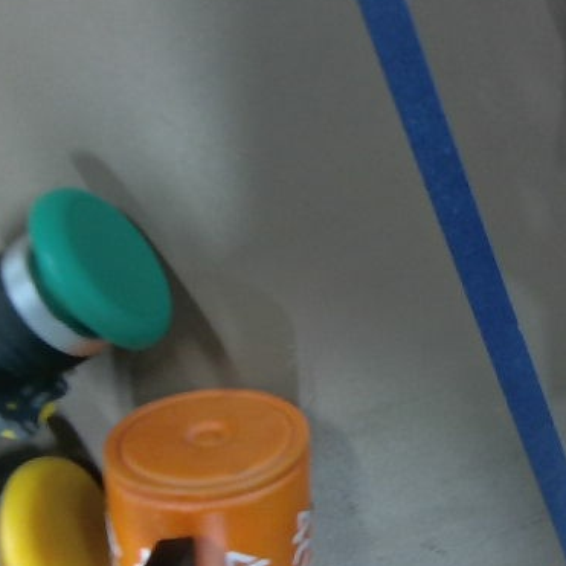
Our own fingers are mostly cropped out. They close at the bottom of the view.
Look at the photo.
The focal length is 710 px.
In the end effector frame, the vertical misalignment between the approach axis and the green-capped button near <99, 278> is 63 millimetres up.
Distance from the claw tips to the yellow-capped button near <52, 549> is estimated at 82 millimetres.
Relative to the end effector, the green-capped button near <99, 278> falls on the left.
